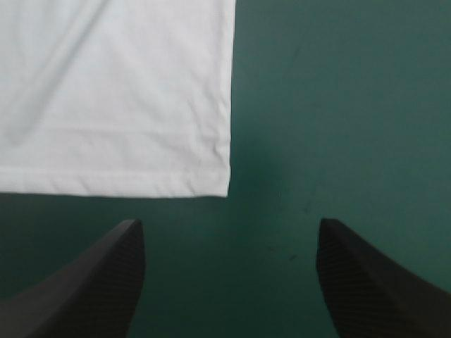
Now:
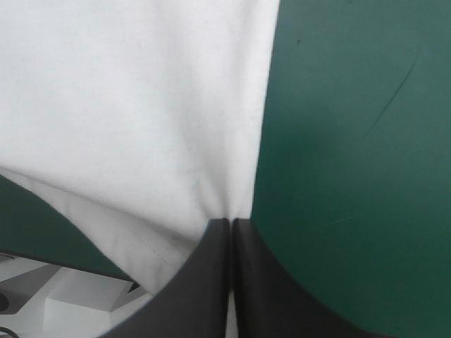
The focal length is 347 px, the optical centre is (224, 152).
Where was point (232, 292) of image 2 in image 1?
on the gripper
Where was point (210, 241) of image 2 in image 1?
on the gripper
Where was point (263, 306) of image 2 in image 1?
on the gripper
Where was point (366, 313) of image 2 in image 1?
out of view
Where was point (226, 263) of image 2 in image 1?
on the gripper
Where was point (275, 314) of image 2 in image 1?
on the gripper
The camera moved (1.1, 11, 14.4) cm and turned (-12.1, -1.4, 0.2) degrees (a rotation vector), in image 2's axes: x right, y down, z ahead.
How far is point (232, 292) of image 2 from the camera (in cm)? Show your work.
In image 1: it moves with the camera, so can't triangulate
Depth by eye ~ 11.3 cm
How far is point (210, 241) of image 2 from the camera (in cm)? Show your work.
In image 1: it moves with the camera, so can't triangulate
Depth by eye ~ 10.0 cm
